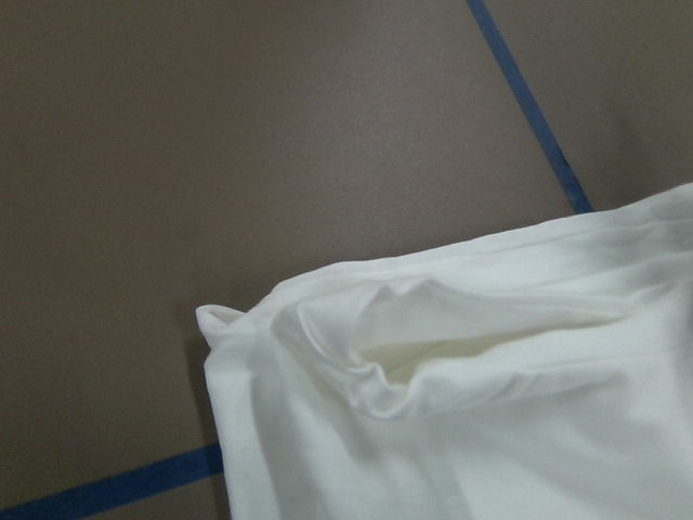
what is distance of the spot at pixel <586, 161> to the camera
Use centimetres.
Estimated at 24.7 cm.
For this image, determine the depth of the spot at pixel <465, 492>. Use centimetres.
It's roughly 18.2 cm from the lens.
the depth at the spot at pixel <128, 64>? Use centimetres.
About 22.7 cm.
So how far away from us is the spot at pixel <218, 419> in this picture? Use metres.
I'd estimate 0.178 m.
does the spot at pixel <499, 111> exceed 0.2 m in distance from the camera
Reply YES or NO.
YES
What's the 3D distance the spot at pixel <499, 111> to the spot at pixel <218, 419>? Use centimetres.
That's roughly 19.2 cm.
